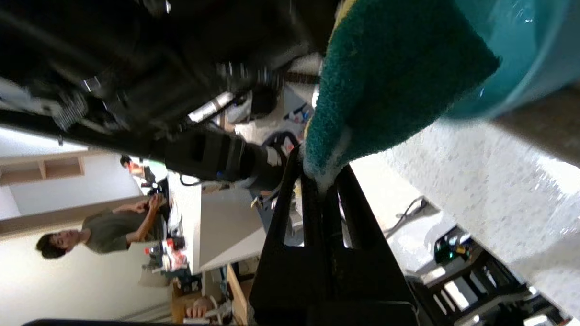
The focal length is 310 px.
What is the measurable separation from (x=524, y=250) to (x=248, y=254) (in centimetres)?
164.6

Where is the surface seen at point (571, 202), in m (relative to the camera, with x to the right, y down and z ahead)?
(0.198, 0.028, 0.215)

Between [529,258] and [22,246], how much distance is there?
12.863ft

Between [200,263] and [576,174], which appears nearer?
[576,174]

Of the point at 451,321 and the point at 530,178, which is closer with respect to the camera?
the point at 530,178

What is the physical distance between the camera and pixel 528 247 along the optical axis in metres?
0.24

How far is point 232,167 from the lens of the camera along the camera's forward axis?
466 mm

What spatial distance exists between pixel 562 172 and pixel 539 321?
0.90 meters

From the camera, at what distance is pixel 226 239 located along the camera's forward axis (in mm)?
1696

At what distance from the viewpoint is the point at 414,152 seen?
1.064 feet

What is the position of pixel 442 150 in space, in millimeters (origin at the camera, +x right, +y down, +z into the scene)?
(147, -12, 296)

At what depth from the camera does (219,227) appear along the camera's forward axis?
168.4 centimetres

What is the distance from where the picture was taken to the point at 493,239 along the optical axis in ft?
0.87

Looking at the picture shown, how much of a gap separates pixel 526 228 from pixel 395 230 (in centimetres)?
92.9

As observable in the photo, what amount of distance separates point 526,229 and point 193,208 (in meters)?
1.44

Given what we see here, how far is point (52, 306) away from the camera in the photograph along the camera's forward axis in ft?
10.25

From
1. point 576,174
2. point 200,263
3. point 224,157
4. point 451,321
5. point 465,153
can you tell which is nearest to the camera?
point 576,174

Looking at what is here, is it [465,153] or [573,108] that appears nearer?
[573,108]

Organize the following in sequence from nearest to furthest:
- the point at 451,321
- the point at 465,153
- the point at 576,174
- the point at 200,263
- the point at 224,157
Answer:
the point at 576,174 → the point at 465,153 → the point at 224,157 → the point at 451,321 → the point at 200,263

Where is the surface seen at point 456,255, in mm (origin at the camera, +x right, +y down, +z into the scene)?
(520, 288, 954)

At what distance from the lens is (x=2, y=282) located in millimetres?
2884

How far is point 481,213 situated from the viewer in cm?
27.3

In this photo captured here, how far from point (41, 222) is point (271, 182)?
3614mm
